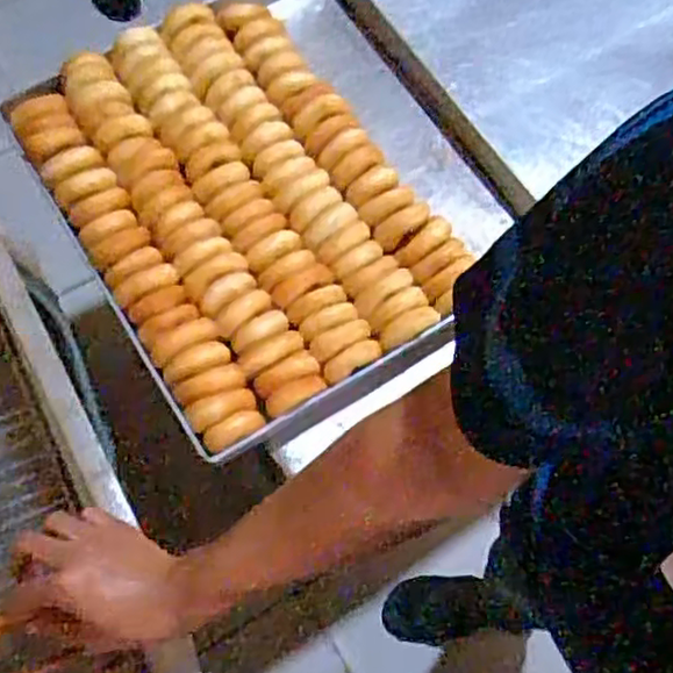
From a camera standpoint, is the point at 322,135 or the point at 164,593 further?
the point at 322,135

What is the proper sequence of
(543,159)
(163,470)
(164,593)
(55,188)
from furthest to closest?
(543,159) → (55,188) → (163,470) → (164,593)

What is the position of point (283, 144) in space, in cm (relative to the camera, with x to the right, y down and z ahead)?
(-6.2, -22.3, 90.6)

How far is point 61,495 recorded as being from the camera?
2.556 ft

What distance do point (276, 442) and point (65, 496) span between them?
0.220 meters

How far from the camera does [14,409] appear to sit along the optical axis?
83.1 centimetres

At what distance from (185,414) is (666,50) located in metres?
0.778

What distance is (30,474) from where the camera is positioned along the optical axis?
0.806 m

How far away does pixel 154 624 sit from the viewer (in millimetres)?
625

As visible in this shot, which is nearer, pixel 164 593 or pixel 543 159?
pixel 164 593

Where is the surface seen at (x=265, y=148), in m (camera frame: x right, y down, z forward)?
(-0.082, -0.218, 0.903)

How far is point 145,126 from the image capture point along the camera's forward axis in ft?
2.986

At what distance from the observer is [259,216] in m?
0.874

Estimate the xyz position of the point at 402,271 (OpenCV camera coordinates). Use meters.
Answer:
(0.072, -0.071, 0.845)

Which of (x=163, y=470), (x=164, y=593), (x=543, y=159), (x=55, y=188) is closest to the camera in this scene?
(x=164, y=593)

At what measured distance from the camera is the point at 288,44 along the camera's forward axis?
0.962 meters

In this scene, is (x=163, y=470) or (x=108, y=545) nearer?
(x=108, y=545)

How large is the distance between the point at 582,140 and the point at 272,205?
0.406m

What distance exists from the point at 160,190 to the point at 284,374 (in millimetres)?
262

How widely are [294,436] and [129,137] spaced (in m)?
0.396

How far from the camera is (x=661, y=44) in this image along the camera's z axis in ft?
3.356

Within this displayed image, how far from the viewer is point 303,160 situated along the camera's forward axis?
35.38 inches

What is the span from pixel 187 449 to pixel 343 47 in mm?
575
